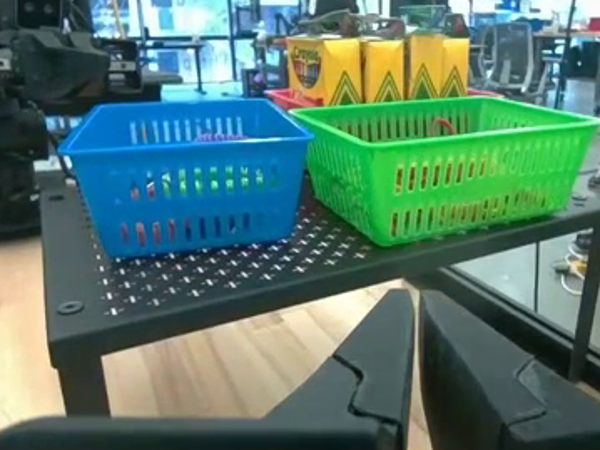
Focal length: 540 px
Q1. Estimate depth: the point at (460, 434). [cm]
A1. approximately 7.1 cm

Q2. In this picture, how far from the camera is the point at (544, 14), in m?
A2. approximately 4.234 m

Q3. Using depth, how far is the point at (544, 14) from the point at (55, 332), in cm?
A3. approximately 488.1 cm

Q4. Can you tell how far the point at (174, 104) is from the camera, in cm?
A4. approximately 37.7 cm

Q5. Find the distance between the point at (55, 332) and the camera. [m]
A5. approximately 0.214 m

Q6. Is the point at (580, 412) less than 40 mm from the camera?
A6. no

